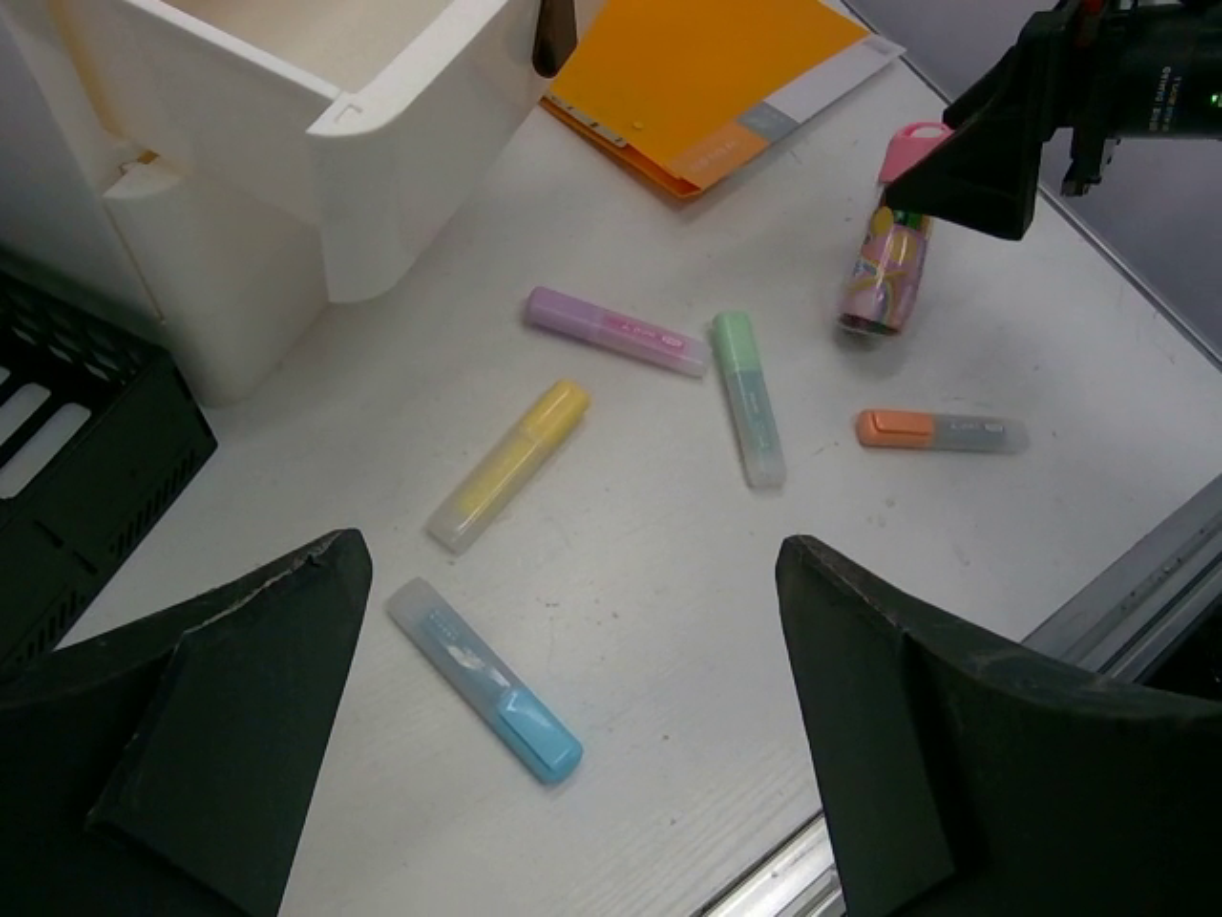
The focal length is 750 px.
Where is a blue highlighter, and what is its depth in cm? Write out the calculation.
Position in the image: (527, 726)
Endpoints: (398, 590), (570, 772)
Span in the image = sqrt((570 - 398)**2 + (772 - 590)**2) = 250 px
Physical span ~ 12.0 cm
Distance = focal length * physical span / span in the image = 750 * 12.0 / 250 = 36.0 cm
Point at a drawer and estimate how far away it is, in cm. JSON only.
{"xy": [354, 113], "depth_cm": 21.2}
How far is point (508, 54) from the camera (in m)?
0.274
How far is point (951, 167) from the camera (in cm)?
38.4
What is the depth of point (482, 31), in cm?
24.2
